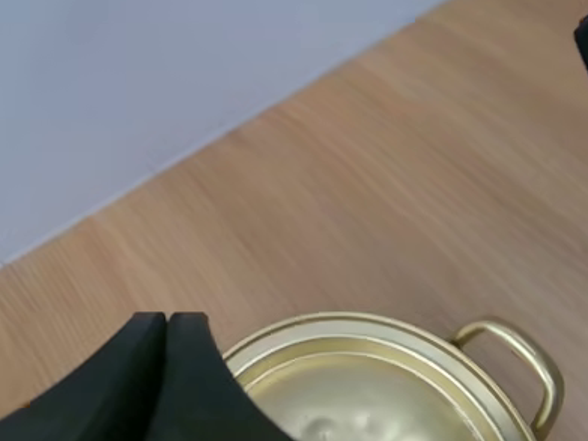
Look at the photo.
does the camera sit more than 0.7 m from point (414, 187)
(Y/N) N
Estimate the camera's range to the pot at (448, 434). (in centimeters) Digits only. 27.4
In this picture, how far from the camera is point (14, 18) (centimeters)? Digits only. 31.8
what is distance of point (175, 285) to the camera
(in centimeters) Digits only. 41.4
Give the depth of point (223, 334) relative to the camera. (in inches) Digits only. 15.3
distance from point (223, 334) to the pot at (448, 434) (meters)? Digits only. 0.164
